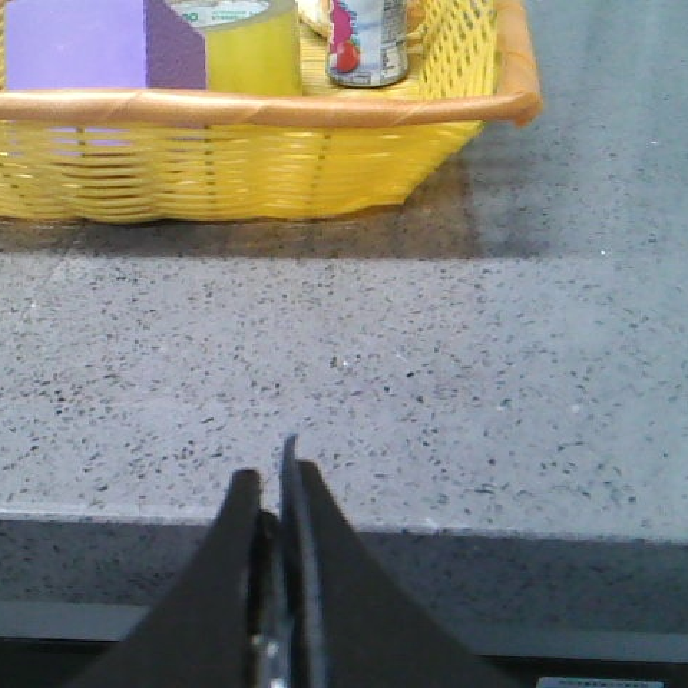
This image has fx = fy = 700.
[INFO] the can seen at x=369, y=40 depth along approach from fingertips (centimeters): 32.7
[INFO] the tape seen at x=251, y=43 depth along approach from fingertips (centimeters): 27.2
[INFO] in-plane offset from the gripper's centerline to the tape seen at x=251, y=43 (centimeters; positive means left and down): [+1.1, -7.9]
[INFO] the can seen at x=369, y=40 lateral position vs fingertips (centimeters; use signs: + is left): -5.3
